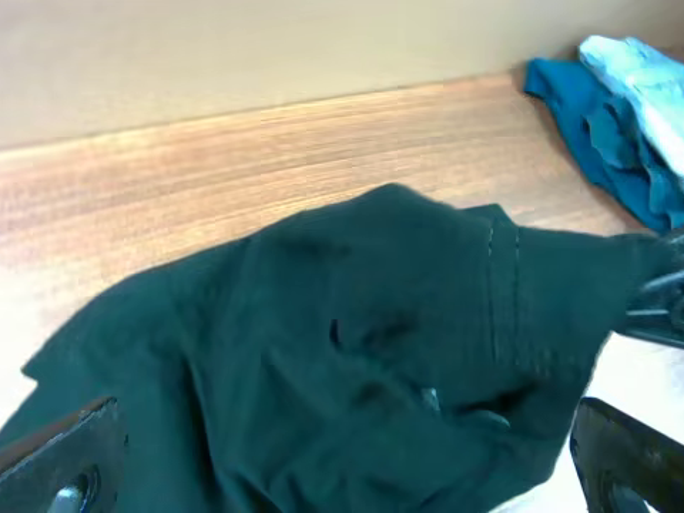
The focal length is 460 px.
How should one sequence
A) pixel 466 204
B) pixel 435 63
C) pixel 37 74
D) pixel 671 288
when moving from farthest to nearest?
1. pixel 435 63
2. pixel 466 204
3. pixel 37 74
4. pixel 671 288

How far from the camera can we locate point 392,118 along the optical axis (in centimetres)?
55.9

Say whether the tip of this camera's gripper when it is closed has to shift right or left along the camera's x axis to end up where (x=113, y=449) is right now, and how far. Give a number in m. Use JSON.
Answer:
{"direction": "left", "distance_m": 0.047}

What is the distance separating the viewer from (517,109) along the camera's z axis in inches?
23.92

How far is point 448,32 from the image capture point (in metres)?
0.55

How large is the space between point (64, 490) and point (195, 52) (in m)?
0.44

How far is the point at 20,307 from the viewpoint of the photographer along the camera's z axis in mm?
373

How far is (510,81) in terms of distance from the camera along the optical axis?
639 millimetres

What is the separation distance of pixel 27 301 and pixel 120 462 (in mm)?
350

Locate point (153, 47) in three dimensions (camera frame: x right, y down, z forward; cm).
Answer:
(-17.2, -19.0, 42.3)

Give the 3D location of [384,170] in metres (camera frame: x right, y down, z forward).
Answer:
(0.047, -0.095, 0.511)

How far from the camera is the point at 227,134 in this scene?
504 mm

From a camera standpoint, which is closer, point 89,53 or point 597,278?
point 597,278

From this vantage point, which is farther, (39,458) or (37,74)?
(37,74)

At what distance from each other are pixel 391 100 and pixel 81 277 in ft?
1.30

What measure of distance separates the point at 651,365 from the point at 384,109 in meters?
0.40

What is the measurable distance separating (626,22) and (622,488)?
2.585ft

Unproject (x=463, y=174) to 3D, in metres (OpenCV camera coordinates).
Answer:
(0.140, -0.094, 0.527)

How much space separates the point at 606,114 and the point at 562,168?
0.09 metres

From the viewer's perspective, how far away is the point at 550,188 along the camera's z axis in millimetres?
536

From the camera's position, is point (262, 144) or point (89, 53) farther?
point (262, 144)

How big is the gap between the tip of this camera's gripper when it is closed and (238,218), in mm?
373

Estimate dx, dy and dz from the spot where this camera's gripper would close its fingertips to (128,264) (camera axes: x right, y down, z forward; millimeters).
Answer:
(-187, -27, 311)

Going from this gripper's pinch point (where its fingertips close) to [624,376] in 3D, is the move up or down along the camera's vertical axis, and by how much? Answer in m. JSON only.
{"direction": "down", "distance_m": 0.078}

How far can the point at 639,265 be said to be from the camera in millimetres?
114

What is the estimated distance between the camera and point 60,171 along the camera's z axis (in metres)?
0.45

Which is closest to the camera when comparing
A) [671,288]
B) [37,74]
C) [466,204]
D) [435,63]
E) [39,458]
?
[39,458]
